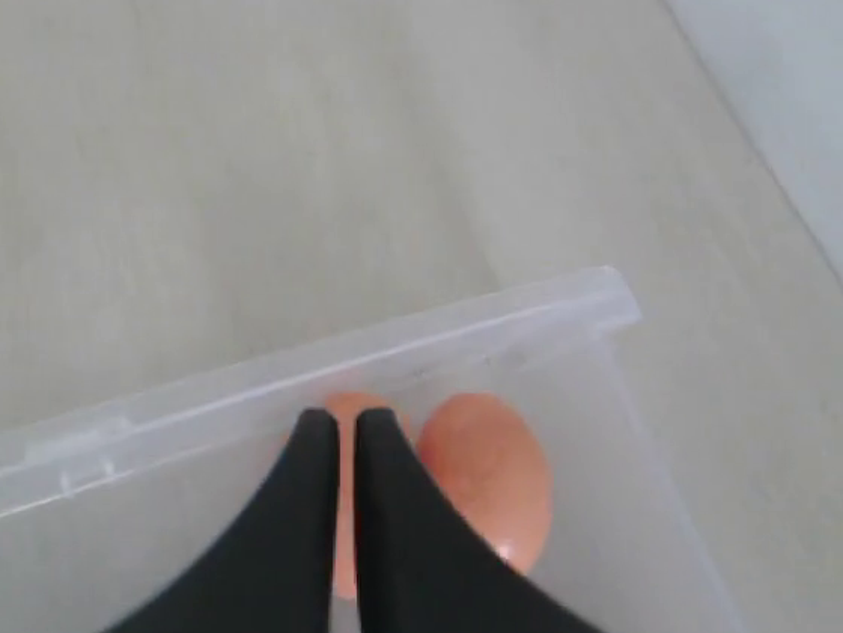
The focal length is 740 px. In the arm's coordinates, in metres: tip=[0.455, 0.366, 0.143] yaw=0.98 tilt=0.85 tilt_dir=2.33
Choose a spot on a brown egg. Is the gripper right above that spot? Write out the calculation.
Brown egg: pixel (486, 460)
Spot straight below the gripper: (237, 549)
Error right in the picture ≈ 0.067 m
Error up in the picture ≈ 0.023 m
Picture right, in the arm's axes = (cos(yaw), sin(yaw)) = (cos(0.98), sin(0.98)) = (0.557, 0.830)
Picture up, in the arm's axes = (-sin(yaw), cos(yaw)) = (-0.830, 0.557)
Move = error right * picture right + error up * picture up = 0.067 * (0.557, 0.830) + 0.023 * (-0.830, 0.557) = (0.018, 0.068) m
New position = tip + move = (0.455, 0.366) + (0.018, 0.068) = (0.473, 0.434) m
Distance to move = sqrt(0.018^2 + 0.068^2) = 0.070 m
Lined up (within 0.02 m)? 0.070 >= 0.02, so no
